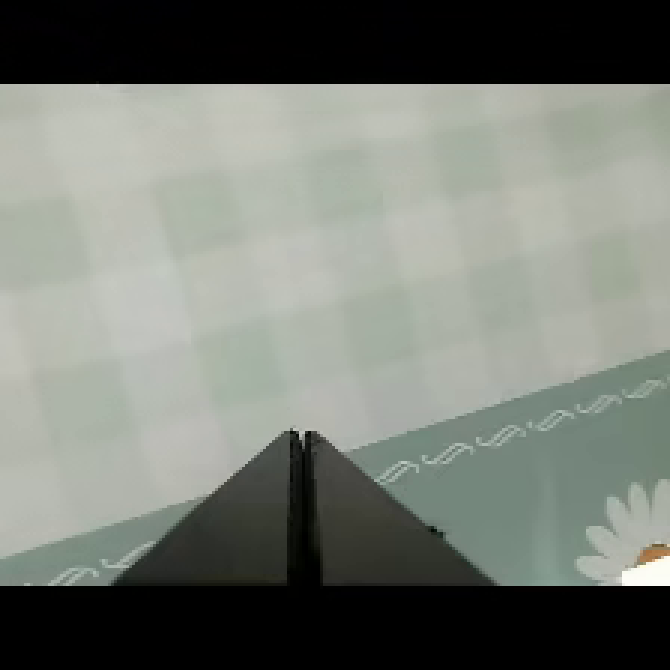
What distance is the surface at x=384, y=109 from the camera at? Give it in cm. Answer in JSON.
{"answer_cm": 38.7}
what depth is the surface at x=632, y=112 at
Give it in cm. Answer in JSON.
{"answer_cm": 43.8}
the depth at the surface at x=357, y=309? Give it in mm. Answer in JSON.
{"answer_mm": 382}
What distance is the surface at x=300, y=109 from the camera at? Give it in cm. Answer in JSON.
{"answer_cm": 37.2}
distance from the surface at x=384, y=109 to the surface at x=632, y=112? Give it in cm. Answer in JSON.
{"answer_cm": 16.5}
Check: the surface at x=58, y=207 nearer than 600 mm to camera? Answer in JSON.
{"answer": true}
